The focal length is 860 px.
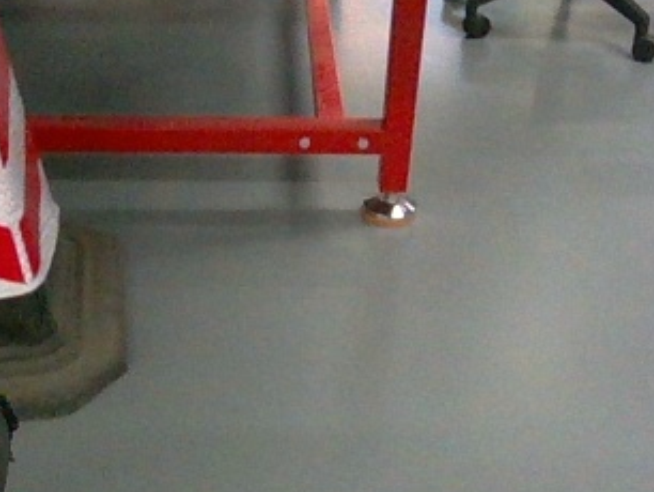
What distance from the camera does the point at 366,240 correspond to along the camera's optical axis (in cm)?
124.3

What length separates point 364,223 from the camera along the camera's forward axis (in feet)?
4.217

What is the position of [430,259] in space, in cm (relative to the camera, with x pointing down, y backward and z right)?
(1.9, -120.6, 14.1)

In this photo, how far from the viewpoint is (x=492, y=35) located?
2056mm

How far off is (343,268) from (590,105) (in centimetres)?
78.2

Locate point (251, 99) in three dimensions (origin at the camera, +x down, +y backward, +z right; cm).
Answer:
(-28.7, -166.7, -15.1)

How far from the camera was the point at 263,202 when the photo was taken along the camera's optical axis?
4.347 ft

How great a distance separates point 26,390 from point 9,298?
0.102 meters

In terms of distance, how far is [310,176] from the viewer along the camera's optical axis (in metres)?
1.401

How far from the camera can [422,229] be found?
127.4 centimetres

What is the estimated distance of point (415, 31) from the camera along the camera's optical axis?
3.713 ft

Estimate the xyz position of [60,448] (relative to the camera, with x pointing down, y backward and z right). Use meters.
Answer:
(0.210, -0.876, -0.277)

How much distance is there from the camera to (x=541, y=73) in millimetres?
1838

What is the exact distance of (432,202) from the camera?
1.346m

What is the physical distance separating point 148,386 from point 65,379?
9.3cm
